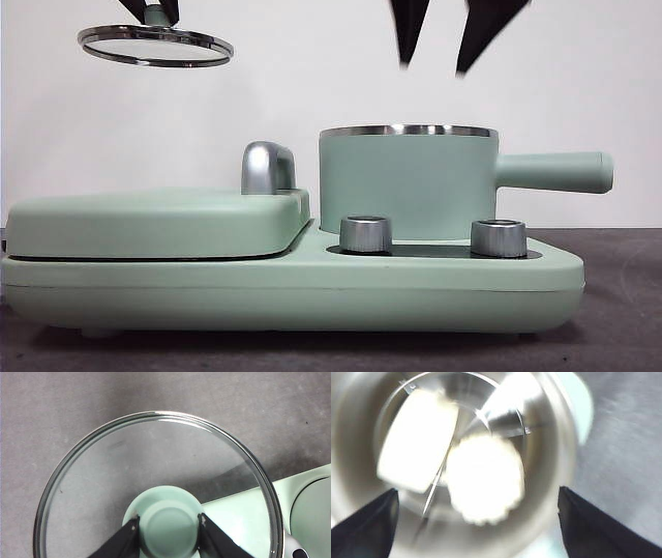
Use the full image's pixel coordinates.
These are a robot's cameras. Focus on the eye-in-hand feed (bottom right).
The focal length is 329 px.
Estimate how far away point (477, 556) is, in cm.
21.2
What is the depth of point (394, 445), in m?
0.199
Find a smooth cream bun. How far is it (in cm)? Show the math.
Position in the image: (418, 438)
Edge pixels: (388, 428), (445, 451)
Size in pixels = sqrt((445 - 388)^2 + (451 - 428)^2) = 61 px
Actual size: about 3.8 cm
Distance = focal length * actual size / size in pixels = 329 * 3.8 / 61 = 20.5 cm
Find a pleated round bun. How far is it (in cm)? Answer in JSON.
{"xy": [486, 478], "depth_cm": 20.4}
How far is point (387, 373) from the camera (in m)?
0.201
